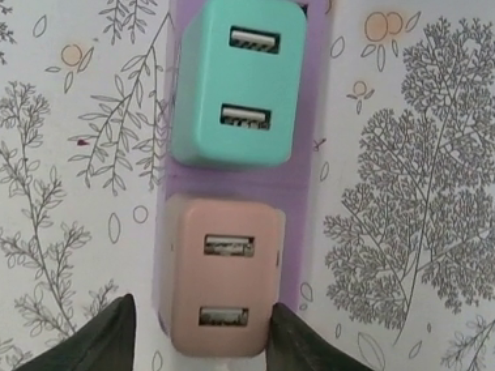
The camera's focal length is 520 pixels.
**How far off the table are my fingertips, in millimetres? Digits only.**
55

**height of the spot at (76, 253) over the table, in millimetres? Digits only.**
0

